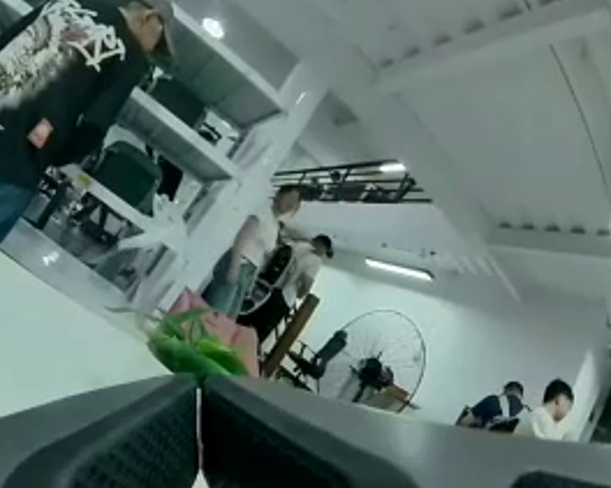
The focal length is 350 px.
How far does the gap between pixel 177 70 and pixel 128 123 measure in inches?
17.50

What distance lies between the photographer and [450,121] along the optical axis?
9.005 feet

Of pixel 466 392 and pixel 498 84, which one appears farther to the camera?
pixel 466 392

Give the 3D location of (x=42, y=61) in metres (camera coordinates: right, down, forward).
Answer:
(-0.708, -0.512, 0.708)

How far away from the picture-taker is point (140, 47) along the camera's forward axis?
2.950 ft

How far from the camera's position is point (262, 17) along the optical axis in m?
2.211

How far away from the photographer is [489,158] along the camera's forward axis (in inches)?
113.53

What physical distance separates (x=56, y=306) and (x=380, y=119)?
2707 millimetres

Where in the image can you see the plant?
[200, 348]

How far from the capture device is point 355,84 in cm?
257.7

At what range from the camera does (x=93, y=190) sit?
1.218m

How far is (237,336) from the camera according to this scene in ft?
6.990

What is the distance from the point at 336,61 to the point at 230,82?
3.741 ft

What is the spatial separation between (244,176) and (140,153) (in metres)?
0.499

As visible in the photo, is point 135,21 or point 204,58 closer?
point 135,21

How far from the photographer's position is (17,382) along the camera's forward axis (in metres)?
0.287

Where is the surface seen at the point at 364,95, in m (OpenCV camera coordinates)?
(0.495, -1.129, 2.652)

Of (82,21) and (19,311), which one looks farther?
(82,21)
